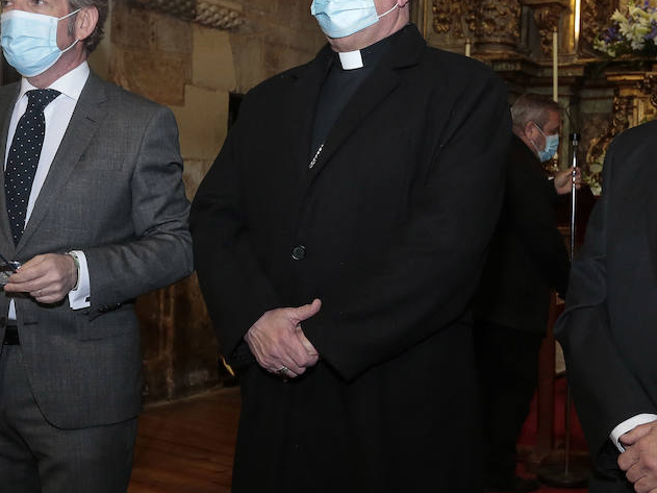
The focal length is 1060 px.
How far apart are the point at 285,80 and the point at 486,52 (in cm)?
561

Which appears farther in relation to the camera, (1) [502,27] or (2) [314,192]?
(1) [502,27]

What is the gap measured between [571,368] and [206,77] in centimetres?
546

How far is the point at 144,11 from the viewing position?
6.41m

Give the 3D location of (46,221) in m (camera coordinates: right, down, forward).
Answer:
(-0.57, -0.05, 2.25)

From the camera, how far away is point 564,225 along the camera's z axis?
510 centimetres

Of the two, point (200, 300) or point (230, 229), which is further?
point (200, 300)

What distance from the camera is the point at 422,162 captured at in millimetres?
2037

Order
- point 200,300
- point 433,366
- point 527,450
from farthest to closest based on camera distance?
point 200,300 → point 527,450 → point 433,366

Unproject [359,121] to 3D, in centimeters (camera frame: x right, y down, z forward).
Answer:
(6, -24, 205)

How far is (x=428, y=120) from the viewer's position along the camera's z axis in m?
2.05

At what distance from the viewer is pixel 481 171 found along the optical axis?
6.57 feet

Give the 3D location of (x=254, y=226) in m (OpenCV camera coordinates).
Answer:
(-0.15, -0.04, 2.16)

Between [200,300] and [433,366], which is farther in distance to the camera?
[200,300]

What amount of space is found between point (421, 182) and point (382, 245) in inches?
5.7

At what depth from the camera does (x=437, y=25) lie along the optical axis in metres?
8.25

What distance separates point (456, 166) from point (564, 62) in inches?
242

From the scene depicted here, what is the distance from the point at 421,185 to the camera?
6.65 ft

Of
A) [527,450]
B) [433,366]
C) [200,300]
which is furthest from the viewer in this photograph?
[200,300]

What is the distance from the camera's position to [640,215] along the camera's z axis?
1828mm

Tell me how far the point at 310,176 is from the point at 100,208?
0.49 metres

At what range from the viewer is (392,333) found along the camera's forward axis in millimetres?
1890

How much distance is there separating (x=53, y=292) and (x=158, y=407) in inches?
174
